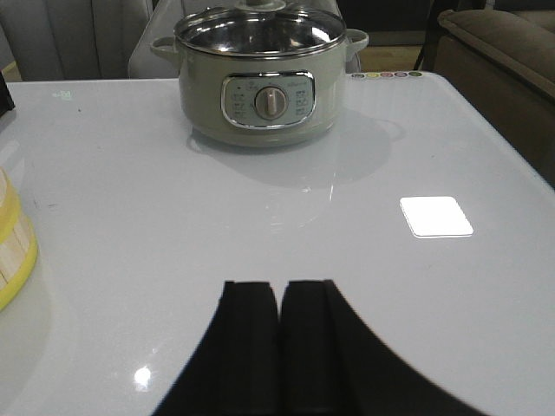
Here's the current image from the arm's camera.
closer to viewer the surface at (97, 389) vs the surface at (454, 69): the surface at (97, 389)
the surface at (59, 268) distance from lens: 43 cm
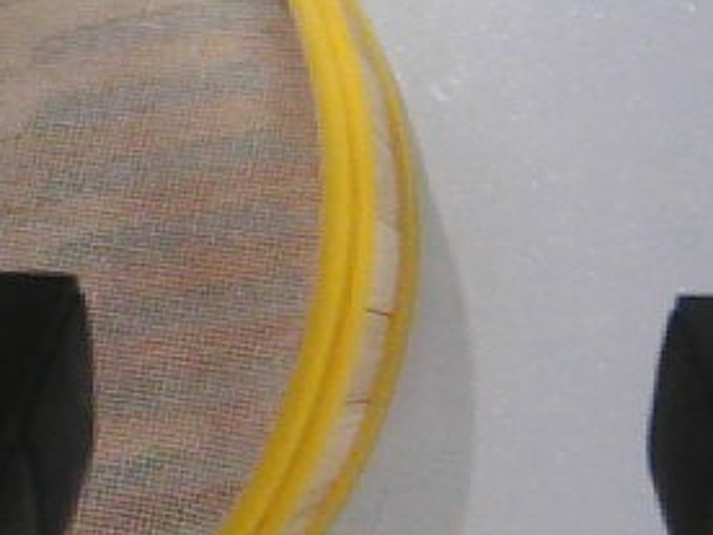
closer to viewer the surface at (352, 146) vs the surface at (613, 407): the surface at (352, 146)
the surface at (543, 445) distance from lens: 28 cm
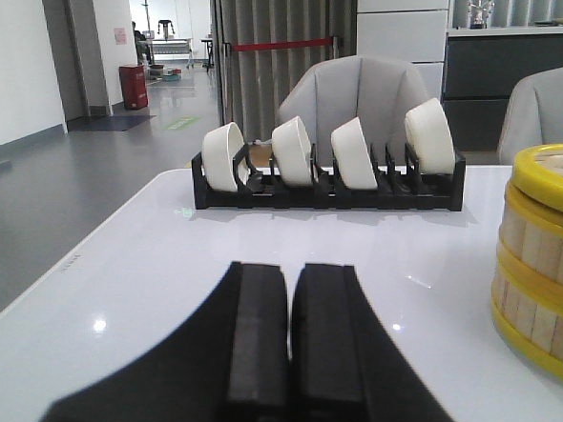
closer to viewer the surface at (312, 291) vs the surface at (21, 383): the surface at (312, 291)
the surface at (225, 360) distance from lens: 8 cm
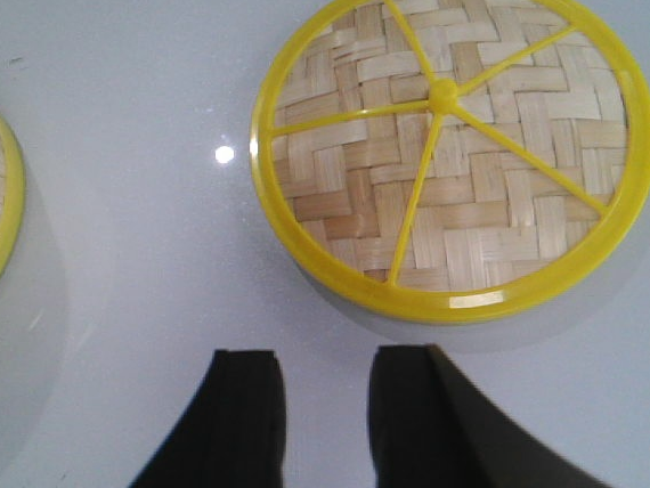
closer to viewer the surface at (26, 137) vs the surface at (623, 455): the surface at (623, 455)
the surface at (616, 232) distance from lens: 28 cm
